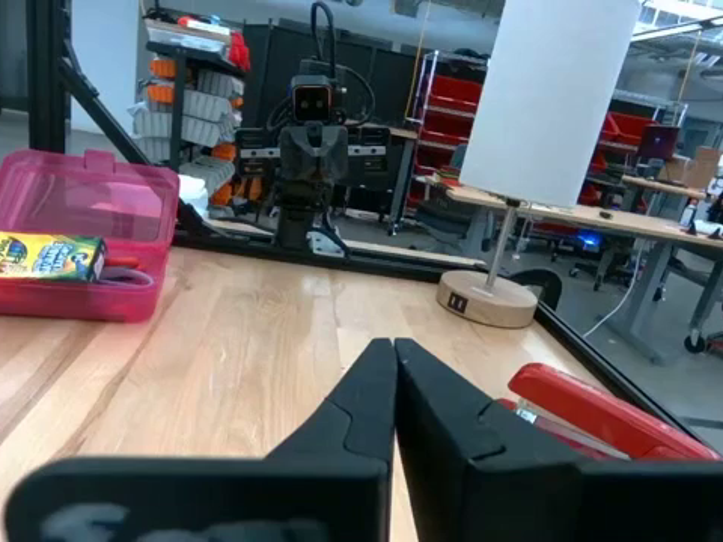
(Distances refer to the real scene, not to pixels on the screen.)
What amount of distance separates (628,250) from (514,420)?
429.1 cm

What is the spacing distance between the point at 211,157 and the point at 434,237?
1.966m

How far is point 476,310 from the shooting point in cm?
65.9

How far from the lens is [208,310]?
1.778ft

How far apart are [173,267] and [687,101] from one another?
5883 mm

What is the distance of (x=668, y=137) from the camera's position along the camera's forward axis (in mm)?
3730

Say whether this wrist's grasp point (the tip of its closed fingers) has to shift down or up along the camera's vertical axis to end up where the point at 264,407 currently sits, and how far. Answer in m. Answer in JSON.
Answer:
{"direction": "down", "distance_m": 0.093}

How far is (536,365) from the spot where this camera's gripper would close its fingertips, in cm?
35.6

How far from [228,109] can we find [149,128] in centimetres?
43.1

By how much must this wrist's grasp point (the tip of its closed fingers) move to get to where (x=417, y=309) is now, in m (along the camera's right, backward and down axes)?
(0.070, -0.560, 0.034)

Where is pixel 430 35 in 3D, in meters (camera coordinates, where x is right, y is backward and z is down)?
(0.628, -4.535, -2.182)

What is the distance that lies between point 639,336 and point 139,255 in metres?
3.221

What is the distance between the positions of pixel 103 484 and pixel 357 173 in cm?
58.5

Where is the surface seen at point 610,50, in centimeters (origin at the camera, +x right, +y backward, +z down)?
(28.5, -56.8, -25.3)

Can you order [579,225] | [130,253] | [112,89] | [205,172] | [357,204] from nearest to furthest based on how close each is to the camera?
[130,253]
[579,225]
[205,172]
[112,89]
[357,204]

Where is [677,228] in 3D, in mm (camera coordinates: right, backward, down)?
(1791, -2827, -243)

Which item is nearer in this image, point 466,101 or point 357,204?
point 466,101

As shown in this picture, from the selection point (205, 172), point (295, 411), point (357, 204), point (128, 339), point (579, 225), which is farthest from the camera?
point (357, 204)

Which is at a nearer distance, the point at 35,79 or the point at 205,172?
the point at 35,79

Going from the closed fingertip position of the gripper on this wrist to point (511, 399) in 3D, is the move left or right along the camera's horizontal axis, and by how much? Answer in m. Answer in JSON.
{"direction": "right", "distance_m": 0.139}

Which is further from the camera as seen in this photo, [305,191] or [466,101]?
[466,101]

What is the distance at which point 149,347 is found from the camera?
447mm

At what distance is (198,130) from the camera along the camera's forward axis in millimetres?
2620

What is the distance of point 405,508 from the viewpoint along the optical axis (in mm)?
321

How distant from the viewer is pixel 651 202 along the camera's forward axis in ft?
12.174

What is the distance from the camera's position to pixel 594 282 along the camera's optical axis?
13.259 ft

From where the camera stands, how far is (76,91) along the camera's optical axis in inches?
25.06
